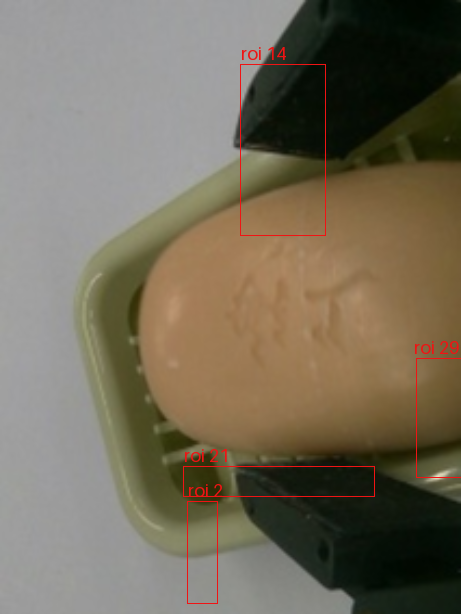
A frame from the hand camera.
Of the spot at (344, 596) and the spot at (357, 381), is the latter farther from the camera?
No.
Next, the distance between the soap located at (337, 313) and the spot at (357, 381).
1.1 centimetres.
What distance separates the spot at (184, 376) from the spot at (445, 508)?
4.8 centimetres.
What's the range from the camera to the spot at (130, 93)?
18.1 centimetres.
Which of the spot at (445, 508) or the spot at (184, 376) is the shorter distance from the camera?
The spot at (445, 508).
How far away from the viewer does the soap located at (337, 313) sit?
7.5 centimetres.
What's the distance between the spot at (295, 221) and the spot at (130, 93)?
12.3 centimetres.
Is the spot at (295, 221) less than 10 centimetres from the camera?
Yes.
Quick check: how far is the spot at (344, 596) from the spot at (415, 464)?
6.9 centimetres.
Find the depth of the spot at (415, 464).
8.1 centimetres.
